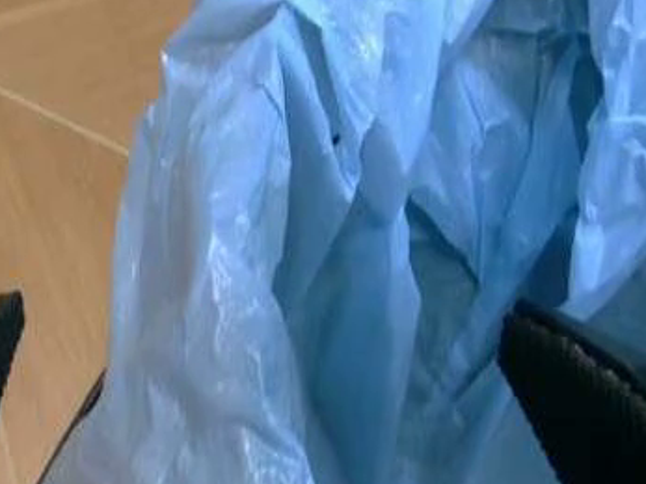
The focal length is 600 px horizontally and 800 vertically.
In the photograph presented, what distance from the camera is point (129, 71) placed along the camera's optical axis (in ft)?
1.399

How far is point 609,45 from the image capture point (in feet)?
0.632

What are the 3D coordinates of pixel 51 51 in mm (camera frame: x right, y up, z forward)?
(-195, 104, 419)

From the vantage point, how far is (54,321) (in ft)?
1.125

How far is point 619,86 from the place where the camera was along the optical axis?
0.197m

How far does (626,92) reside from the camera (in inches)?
7.83

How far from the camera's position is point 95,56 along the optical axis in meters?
0.426

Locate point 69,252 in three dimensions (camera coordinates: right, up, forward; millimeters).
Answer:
(-159, -4, 362)

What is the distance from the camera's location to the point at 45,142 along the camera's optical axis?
0.389 m

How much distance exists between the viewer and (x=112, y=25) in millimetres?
440

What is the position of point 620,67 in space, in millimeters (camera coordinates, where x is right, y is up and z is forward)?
(84, 37, 196)

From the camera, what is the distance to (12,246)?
35.5 cm
